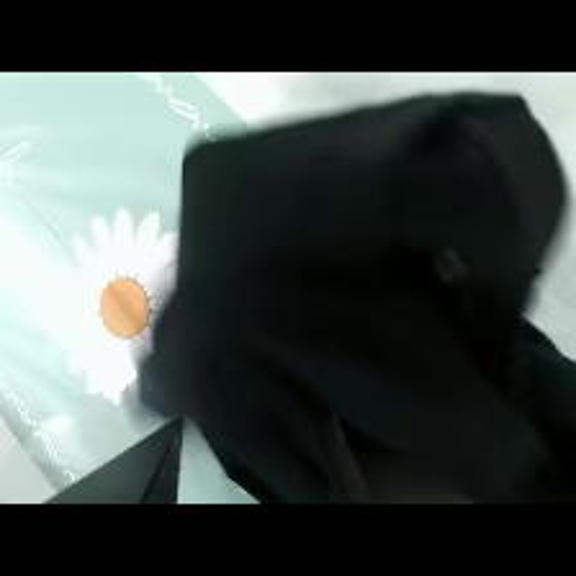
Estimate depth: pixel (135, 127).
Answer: 374mm
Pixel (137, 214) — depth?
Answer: 380mm
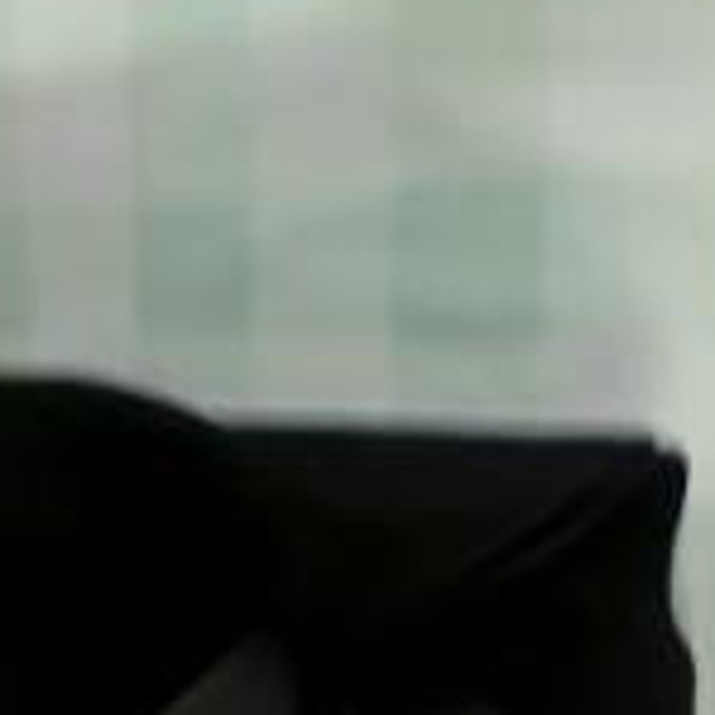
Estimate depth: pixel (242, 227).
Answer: 304mm
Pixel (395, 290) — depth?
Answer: 288mm
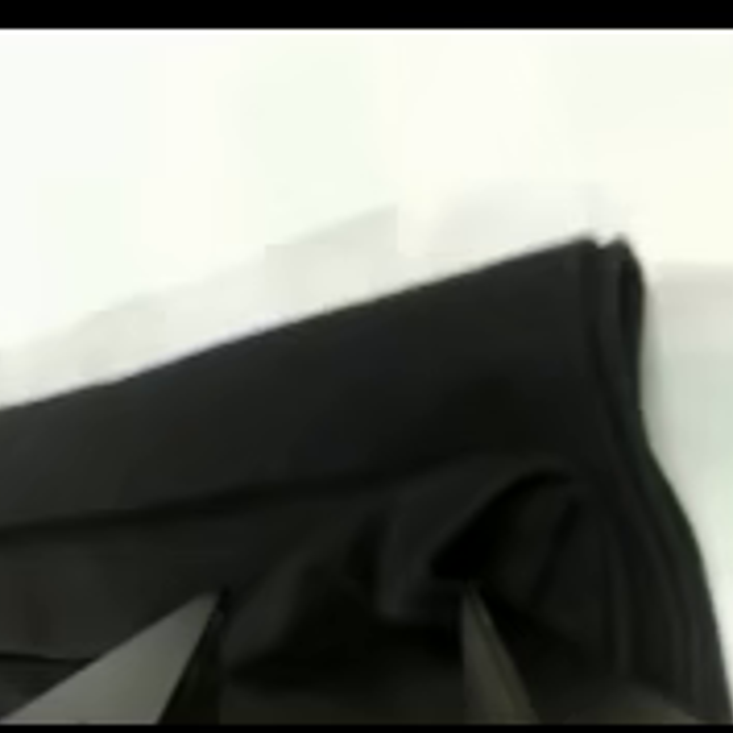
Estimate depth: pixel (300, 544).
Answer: 209mm
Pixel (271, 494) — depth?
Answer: 212mm
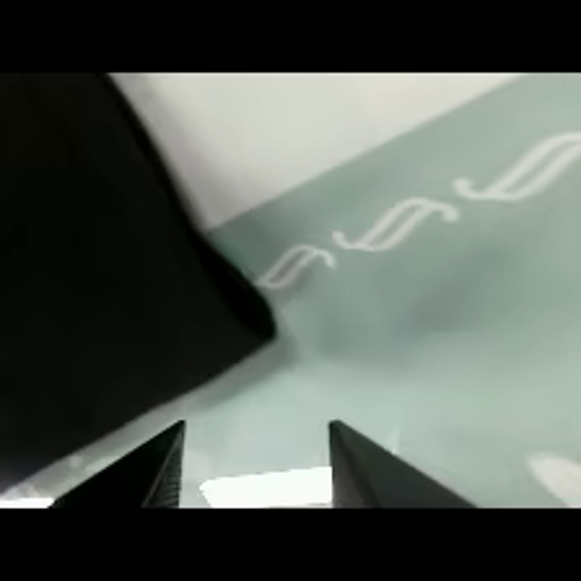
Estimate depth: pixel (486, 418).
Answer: 190mm
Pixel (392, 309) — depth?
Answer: 188mm
